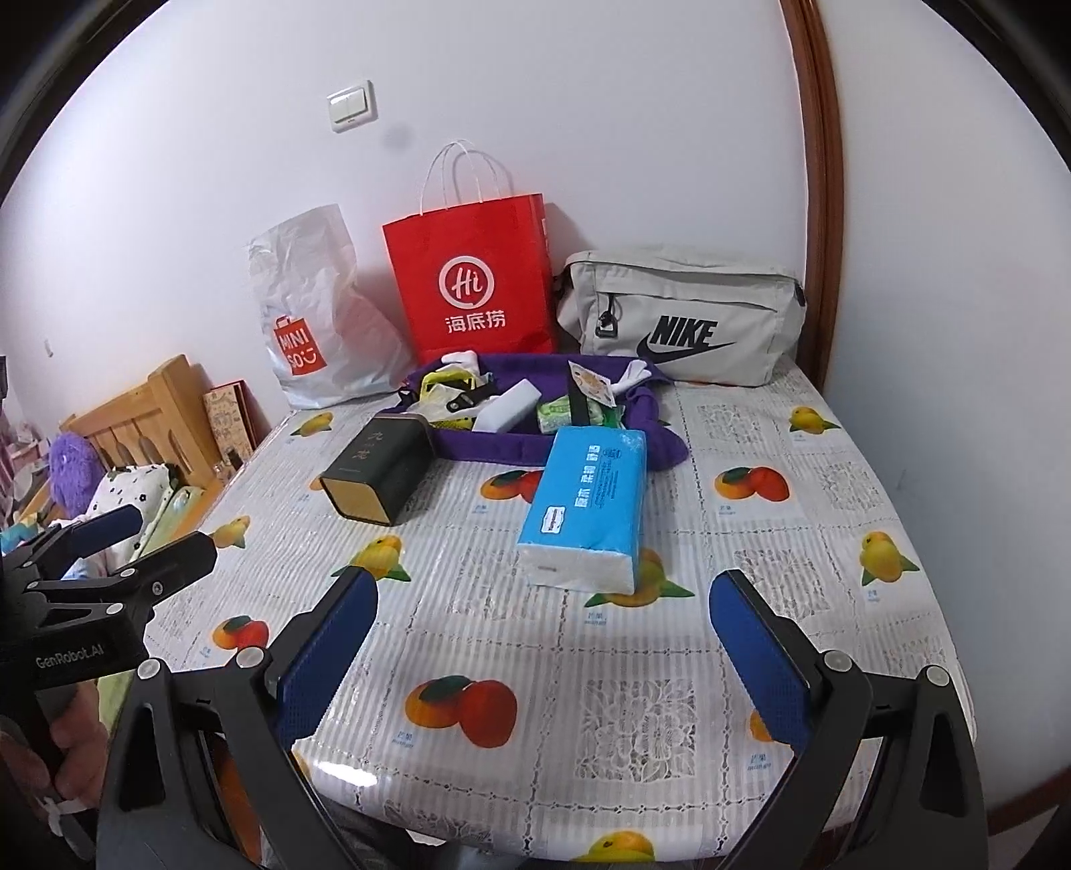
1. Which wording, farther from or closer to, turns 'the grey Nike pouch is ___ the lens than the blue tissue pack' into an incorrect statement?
Closer to.
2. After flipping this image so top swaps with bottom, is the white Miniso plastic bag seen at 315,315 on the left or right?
Left.
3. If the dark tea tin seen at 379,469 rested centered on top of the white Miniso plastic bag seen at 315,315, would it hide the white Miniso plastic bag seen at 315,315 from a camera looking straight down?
No.
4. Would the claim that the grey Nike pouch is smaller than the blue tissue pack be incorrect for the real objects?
Yes.
